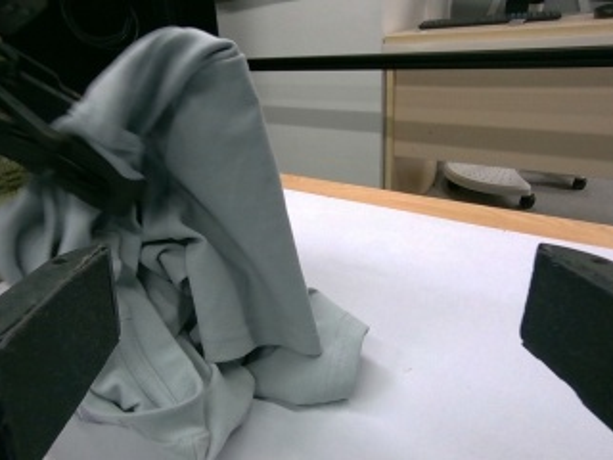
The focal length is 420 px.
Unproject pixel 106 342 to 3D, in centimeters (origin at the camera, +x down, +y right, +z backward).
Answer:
(2.3, -4.1, -8.2)

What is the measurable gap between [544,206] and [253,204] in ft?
6.31

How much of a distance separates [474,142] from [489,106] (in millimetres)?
128

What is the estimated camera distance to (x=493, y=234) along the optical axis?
16.42 inches

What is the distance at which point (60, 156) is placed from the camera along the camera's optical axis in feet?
0.61

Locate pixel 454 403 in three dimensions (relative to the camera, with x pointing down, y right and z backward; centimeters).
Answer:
(9.9, 8.4, -24.2)

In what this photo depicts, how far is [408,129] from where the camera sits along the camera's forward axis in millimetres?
1529

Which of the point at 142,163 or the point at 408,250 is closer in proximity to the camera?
the point at 142,163

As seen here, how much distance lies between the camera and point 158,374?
219 mm

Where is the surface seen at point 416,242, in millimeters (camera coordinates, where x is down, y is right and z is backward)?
(12, 107, -413)

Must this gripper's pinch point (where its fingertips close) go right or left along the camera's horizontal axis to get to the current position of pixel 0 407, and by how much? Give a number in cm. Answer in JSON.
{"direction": "left", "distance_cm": 4.3}

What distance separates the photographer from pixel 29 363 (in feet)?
0.19

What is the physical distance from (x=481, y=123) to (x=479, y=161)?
0.13 m

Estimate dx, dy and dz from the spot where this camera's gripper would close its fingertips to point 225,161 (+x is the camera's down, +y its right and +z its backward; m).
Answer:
(-0.042, -0.044, -0.103)

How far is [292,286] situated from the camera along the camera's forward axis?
0.24 meters

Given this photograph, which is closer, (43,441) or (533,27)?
(43,441)

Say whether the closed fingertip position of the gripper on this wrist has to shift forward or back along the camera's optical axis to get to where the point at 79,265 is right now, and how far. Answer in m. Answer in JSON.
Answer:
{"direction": "back", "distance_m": 0.038}

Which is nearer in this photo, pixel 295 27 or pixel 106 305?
pixel 106 305

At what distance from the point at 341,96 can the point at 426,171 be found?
25.41 inches

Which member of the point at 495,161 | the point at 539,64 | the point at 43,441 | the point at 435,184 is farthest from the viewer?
the point at 435,184

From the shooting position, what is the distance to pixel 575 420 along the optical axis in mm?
229

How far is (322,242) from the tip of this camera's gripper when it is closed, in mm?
312

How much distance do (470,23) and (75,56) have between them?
139.2 centimetres

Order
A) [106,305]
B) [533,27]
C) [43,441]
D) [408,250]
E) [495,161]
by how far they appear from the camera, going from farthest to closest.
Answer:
1. [495,161]
2. [533,27]
3. [408,250]
4. [106,305]
5. [43,441]

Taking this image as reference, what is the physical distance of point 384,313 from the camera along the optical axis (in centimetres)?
31.8

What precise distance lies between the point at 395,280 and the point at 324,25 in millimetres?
1321

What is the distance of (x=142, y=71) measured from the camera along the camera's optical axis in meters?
0.20
